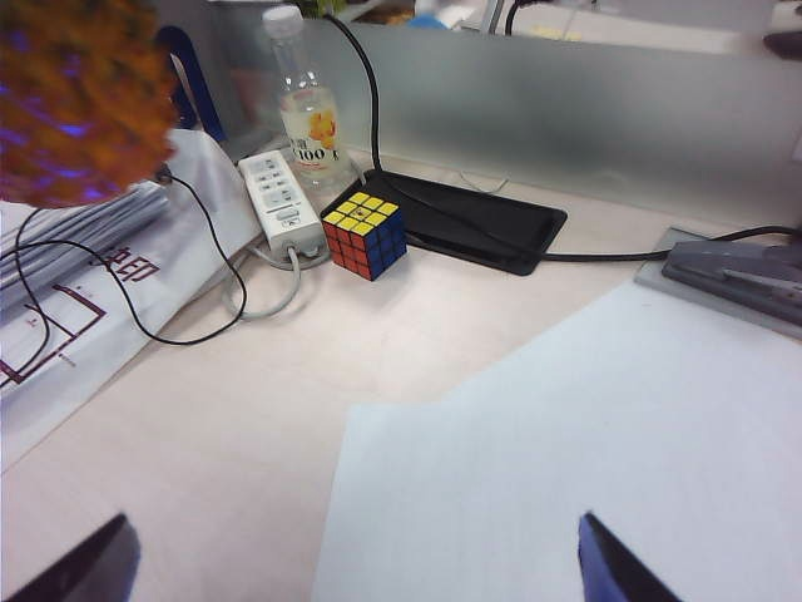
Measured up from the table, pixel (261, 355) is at 0 cm.
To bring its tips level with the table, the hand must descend 29 cm.
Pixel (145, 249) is 3 cm above the table.
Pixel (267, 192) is 4 cm above the table.
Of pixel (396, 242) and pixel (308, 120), pixel (308, 120) is higher.
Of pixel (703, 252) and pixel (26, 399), pixel (703, 252) is higher.
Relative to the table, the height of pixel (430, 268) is 0 cm.
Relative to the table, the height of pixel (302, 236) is 3 cm.
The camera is 38 cm above the table.
